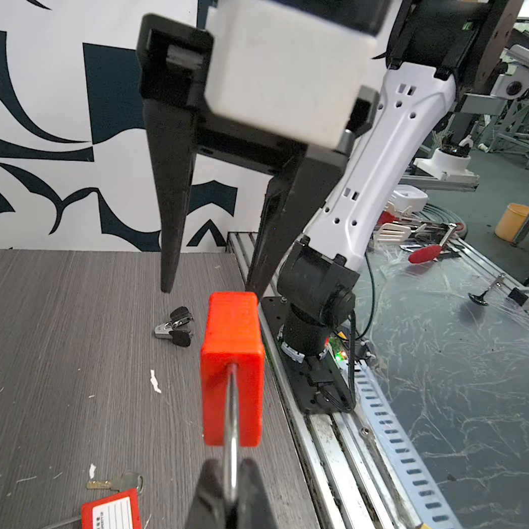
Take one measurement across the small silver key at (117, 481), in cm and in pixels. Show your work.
Physical size: about 4.9 cm
Edge pixels: (90, 480), (143, 482)
Apparent size = sqrt((143 - 90)^2 + (482 - 480)^2) = 53 px
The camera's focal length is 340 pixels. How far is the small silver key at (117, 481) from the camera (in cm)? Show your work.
Distance = focal length * physical size / apparent size = 340 * 4.9 / 53 = 31.4 cm
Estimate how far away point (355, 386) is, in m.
0.425
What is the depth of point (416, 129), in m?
0.335
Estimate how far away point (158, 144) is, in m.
0.142
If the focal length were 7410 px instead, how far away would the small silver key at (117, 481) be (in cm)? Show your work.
Distance = focal length * physical size / apparent size = 7410 * 4.9 / 53 = 685.1 cm
